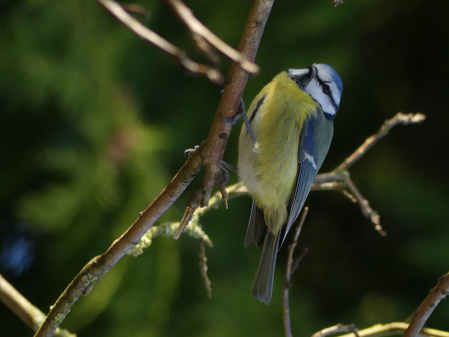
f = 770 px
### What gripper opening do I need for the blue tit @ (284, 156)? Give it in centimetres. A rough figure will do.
Roughly 4 centimetres.

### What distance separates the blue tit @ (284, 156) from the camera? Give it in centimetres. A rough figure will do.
The camera is 35 centimetres from the blue tit @ (284, 156).

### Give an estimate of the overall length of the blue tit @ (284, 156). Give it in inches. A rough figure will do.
Estimated 4 inches.

